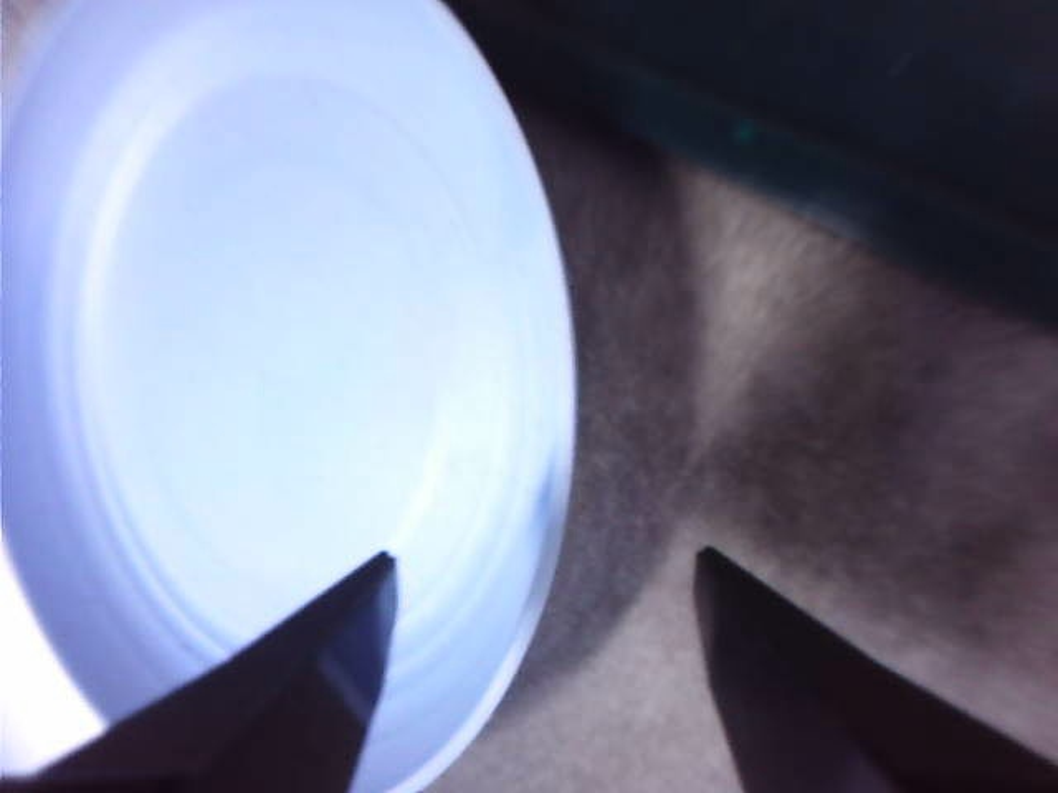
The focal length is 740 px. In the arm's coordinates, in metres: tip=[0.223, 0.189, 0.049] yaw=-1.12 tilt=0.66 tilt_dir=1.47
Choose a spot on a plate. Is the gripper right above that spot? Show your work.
Plate: pixel (288, 346)
Spot straight below the gripper: (551, 571)
Offset right in the picture ≈ -0.081 m
Offset up in the picture ≈ 0.038 m
Picture right, in the arm's axes = (cos(yaw), sin(yaw)) = (cos(-1.12), sin(-1.12)) = (0.436, -0.900)
Picture up, in the arm's axes = (-sin(yaw), cos(yaw)) = (0.900, 0.436)
Move = offset right × picture right + offset up × picture up = -0.081 × (0.436, -0.900) + 0.038 × (0.900, 0.436) = (-0.001, 0.089) m
New position = tip + move = (0.223, 0.189) + (-0.001, 0.089) = (0.222, 0.278) m
Length of the move = √((-0.001)² + 0.089²) = 0.089 m
Lined up (within 0.02 m)? 0.089 ≥ 0.02, so no
